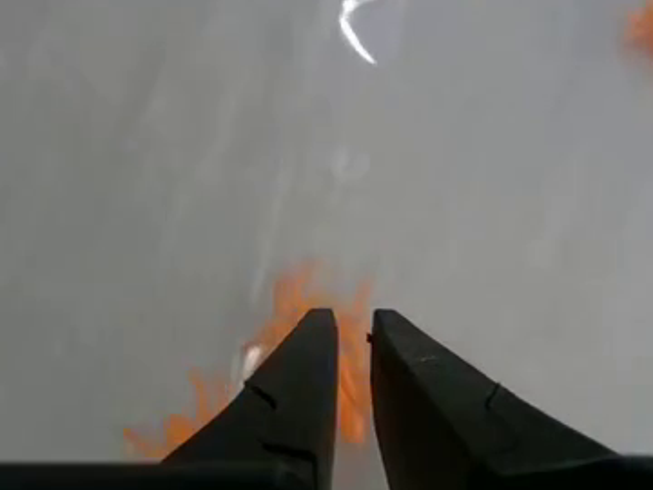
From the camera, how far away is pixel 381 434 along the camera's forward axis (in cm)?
9.6

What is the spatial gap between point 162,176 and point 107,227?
1.9cm

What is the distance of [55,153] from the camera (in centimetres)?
15.1

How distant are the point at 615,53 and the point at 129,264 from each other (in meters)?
0.15

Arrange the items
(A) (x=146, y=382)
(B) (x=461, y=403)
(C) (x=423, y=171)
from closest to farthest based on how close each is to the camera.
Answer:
(B) (x=461, y=403) < (A) (x=146, y=382) < (C) (x=423, y=171)

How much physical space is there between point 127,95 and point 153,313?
6.1cm

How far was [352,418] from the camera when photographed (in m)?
0.13

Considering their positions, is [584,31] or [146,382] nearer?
[146,382]

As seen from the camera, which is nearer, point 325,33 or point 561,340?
point 561,340

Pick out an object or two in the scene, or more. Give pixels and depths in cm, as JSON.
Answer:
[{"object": "orange trinket", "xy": [352, 371], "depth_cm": 13.6}]

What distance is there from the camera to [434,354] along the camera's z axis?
8.7 cm

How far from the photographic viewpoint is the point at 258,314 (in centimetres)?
14.0

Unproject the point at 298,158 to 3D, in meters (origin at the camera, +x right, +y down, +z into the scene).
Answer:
(-0.007, -0.023, 0.154)

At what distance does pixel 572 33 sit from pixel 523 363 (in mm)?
98

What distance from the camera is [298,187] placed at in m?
0.15

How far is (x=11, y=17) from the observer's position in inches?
6.45

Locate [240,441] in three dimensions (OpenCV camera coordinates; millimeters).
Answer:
(-9, 21, 61)

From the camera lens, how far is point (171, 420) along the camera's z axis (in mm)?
131
